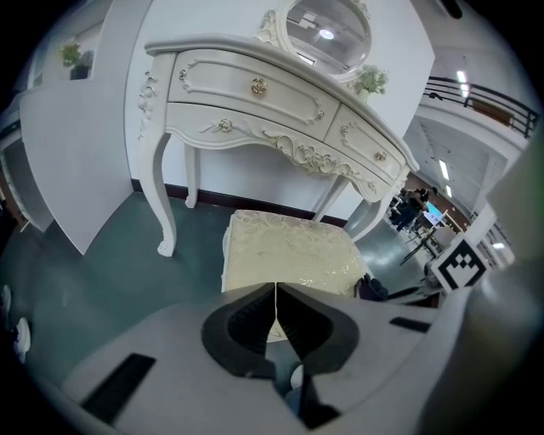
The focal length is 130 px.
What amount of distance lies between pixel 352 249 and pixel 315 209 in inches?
31.02

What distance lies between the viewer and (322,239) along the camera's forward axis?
0.287 metres

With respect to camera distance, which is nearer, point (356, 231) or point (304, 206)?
point (356, 231)

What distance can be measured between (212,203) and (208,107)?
0.730 metres

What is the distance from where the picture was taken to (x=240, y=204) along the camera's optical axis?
2.960ft

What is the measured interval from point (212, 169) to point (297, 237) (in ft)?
2.331

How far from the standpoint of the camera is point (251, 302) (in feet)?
0.236

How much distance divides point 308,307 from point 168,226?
552 millimetres

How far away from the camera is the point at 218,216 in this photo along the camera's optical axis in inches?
31.83

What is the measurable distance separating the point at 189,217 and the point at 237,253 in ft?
2.299

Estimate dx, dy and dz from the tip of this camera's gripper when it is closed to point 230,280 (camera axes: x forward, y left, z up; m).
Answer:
(0.052, 0.067, -0.034)

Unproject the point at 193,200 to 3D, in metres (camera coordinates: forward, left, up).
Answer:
(0.719, 0.501, 0.112)

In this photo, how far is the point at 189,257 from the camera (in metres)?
0.552

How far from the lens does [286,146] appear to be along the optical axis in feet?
0.983

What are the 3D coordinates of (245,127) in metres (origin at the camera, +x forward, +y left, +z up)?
(0.248, 0.064, 0.202)

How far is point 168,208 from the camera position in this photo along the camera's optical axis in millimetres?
385

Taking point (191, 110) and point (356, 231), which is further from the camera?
point (356, 231)

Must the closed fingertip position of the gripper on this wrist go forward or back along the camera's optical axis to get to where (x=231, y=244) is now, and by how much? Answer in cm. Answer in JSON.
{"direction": "forward", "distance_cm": 9.9}

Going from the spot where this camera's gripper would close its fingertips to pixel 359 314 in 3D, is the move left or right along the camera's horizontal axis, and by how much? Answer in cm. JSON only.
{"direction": "right", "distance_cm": 3.9}

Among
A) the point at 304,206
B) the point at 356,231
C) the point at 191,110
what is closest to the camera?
the point at 191,110

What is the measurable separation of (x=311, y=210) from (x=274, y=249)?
2.982 ft

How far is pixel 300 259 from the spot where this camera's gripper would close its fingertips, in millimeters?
117

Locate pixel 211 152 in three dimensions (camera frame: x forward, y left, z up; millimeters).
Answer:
(646, 359, 378)

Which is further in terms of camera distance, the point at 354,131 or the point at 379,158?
the point at 379,158

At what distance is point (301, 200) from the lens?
3.189ft

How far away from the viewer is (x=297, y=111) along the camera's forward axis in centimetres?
24.8

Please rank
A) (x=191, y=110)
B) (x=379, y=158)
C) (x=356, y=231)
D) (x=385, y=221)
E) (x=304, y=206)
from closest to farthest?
(x=191, y=110), (x=379, y=158), (x=356, y=231), (x=304, y=206), (x=385, y=221)
